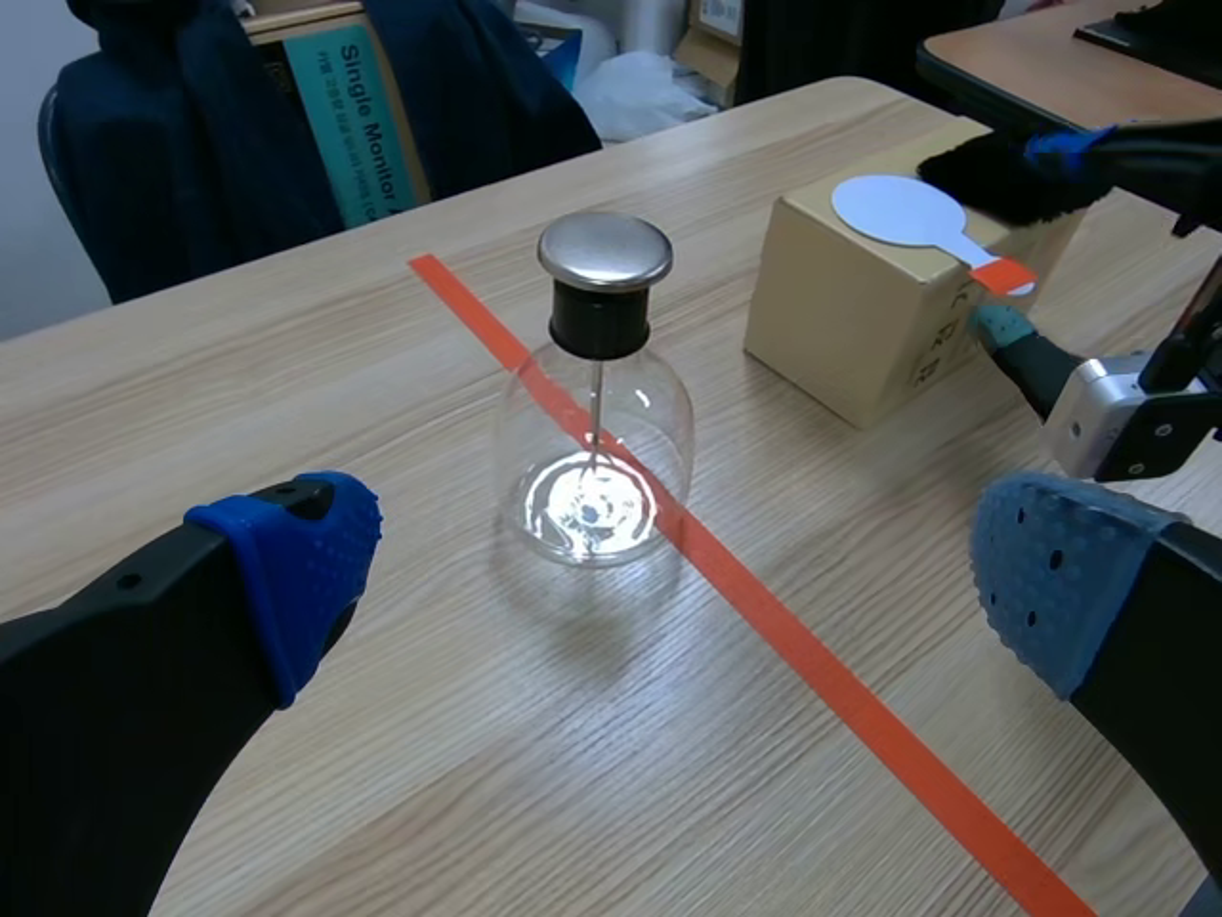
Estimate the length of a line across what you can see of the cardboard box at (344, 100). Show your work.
True span ~ 7.4 cm
Endpoints: (306, 119), (391, 77)
Span in the image = sqrt((391 - 306)**2 + (119 - 77)**2) = 95 px
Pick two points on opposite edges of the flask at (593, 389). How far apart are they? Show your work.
True span ~ 7.7 cm
Endpoints: (506, 389), (684, 389)
Span in the image = 684 - 506 = 178 px
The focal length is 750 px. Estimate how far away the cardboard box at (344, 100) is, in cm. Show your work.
Distance = focal length * true span / span in the image = 750 * 7.4 / 95 = 58.4 cm
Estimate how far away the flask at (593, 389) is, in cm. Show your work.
Distance = focal length * true span / span in the image = 750 * 7.7 / 178 = 32.4 cm
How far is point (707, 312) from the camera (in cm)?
49.6
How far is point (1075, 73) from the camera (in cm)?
76.0
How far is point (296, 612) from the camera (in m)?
0.093
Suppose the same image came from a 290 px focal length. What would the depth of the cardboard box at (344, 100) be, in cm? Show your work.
Distance = focal length * true span / span in the image = 290 * 7.4 / 95 = 22.6 cm
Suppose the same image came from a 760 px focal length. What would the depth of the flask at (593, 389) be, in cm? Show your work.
Distance = focal length * true span / span in the image = 760 * 7.7 / 178 = 32.9 cm
